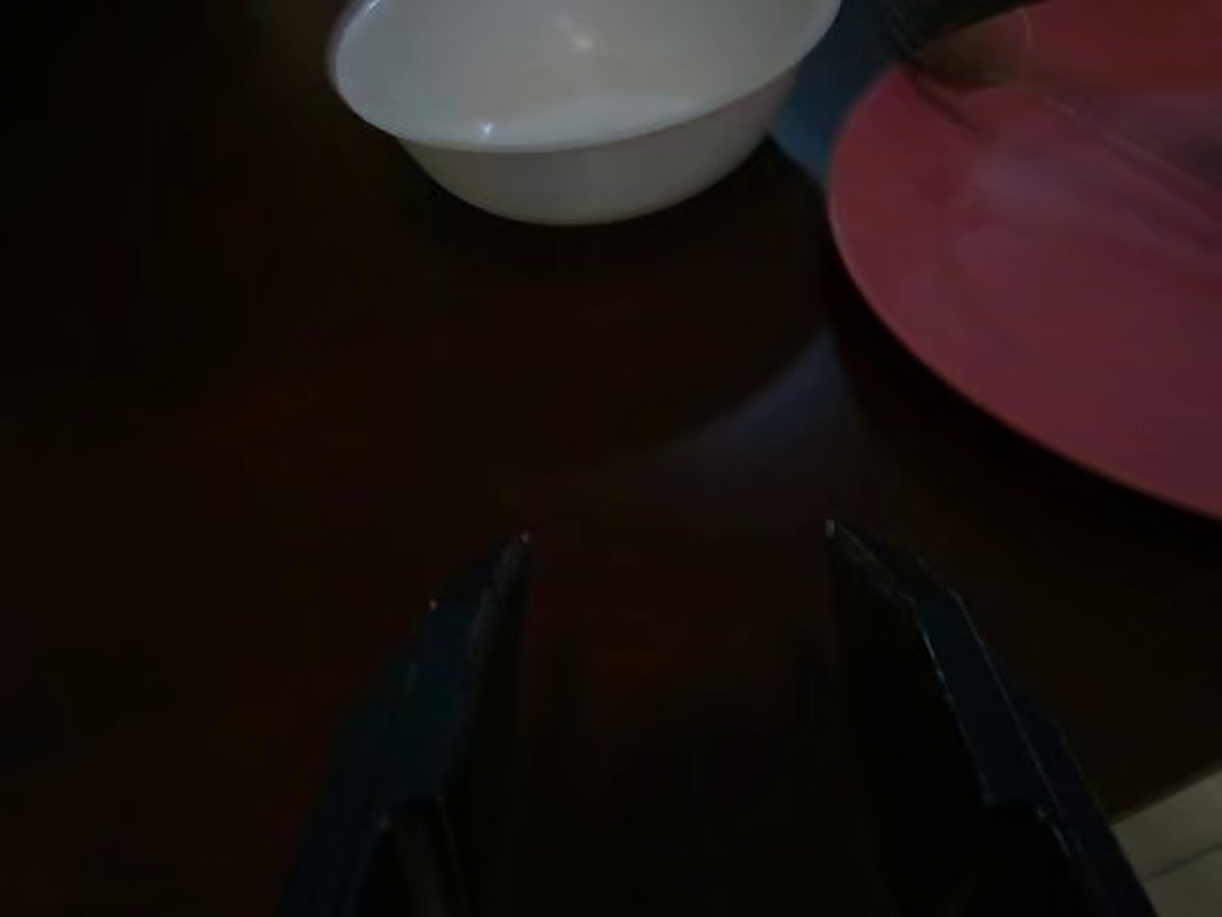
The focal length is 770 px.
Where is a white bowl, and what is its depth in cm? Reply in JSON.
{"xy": [548, 109], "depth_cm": 27.4}
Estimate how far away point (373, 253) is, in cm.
25.7
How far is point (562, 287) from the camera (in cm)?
23.4
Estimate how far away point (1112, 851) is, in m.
0.061
